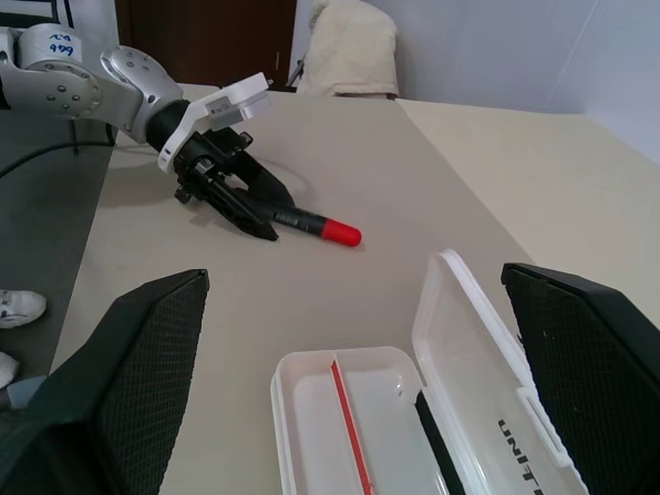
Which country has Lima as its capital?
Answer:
Lima is the capital of Peru.
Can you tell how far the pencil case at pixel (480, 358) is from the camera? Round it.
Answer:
8 inches
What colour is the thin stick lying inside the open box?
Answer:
It's red.
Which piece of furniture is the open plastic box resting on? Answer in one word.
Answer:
Table
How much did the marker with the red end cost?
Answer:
I can't tell the marker's price from a photo.
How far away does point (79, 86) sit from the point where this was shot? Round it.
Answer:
13 inches
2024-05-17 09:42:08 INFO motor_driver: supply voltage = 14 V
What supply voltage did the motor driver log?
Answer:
14 V
